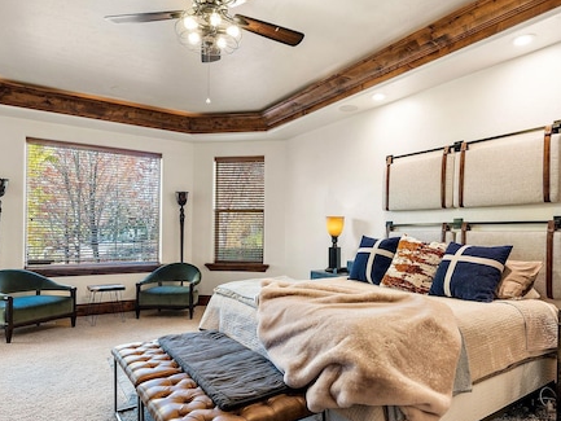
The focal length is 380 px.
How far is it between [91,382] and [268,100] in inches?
146

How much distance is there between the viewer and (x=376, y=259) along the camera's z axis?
3.38 meters

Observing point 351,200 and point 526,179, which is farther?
point 351,200

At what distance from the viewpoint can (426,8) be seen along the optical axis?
2895mm

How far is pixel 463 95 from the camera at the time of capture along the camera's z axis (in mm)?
3404

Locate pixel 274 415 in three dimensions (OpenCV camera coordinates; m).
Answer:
(-0.02, 0.88, 1.61)

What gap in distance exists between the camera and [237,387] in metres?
1.75

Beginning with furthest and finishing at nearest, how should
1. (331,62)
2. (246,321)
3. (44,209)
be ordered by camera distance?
(44,209) → (331,62) → (246,321)

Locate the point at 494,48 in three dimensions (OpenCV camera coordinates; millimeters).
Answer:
(1648, -1239, 2900)

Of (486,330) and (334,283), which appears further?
(334,283)

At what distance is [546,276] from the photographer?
265 centimetres

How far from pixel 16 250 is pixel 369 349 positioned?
5124 millimetres

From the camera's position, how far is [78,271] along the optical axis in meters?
5.41

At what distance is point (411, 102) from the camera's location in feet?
12.8

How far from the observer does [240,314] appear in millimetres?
2637

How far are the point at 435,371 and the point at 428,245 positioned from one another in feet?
5.05

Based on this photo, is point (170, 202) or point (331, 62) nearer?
point (331, 62)

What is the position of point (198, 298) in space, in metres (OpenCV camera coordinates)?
(-1.26, 1.40, 6.04)

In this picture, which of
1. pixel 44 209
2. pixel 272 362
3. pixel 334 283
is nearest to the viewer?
pixel 272 362

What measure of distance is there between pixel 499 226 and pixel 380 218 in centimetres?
132

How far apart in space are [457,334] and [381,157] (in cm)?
264

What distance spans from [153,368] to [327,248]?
3.12 m

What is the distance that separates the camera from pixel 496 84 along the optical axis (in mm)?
3153
